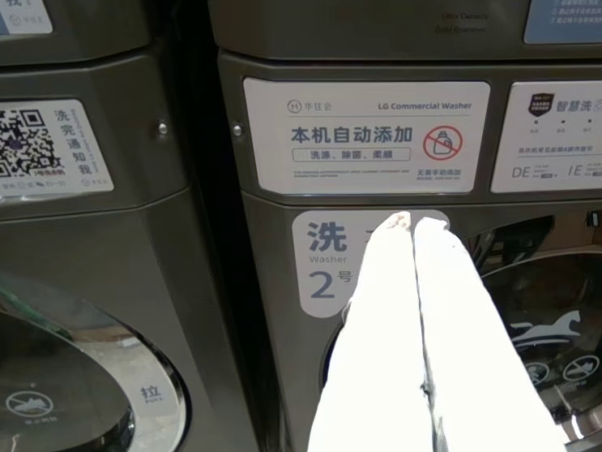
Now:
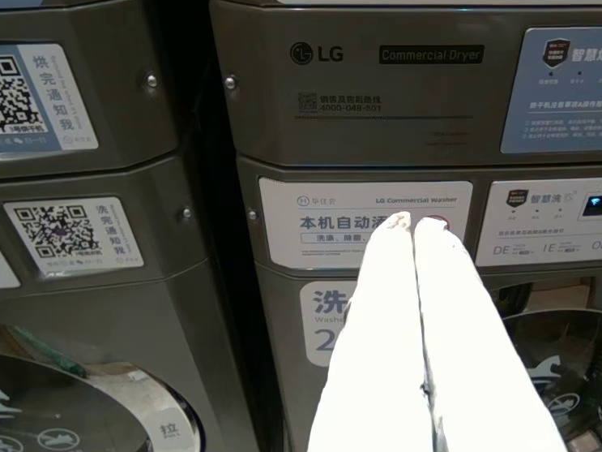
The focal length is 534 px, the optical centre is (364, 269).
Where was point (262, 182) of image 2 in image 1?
[247, 83]
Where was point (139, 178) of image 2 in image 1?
[104, 77]
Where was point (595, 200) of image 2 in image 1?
out of view
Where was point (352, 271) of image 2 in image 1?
[351, 201]
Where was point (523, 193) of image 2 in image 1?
[548, 98]
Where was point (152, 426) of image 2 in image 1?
[132, 388]
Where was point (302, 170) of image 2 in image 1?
[293, 64]
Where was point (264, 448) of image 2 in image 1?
[258, 423]
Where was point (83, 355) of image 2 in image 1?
[52, 303]
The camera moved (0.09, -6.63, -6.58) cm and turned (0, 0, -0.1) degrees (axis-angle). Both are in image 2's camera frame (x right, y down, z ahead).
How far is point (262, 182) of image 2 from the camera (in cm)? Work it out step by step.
Same point in image 1: (247, 83)
Lens distortion: small
Without the rotation = (247, 83) rotated by (0, 0, 0.1) degrees = (247, 83)
Shift in y = 83 − 182 = -99 px
Pixels from centre = 83 − 269 = -186 px
Depth = (focal length × move down − pixels from centre × move ahead) / shift = (534 × (-6.63) − (-186) × (-6.58)) / (-99) = (-3540.42 − 1223.88) / (-99) = -4764.3 / (-99) = 48.1 cm
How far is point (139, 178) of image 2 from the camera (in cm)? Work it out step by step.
Same point in image 1: (104, 77)
Lens distortion: small
Without the rotation = (104, 77) rotated by (0, 0, 0.1) degrees = (104, 77)
Shift in y = 77 − 178 = -101 px
Pixels from centre = 77 − 269 = -192 px
Depth = (focal length × move down − pixels from centre × move ahead) / shift = (534 × (-6.63) − (-192) × (-6.58)) / (-101) = (-3540.42 − 1263.36) / (-101) = -4803.78 / (-101) = 47.6 cm
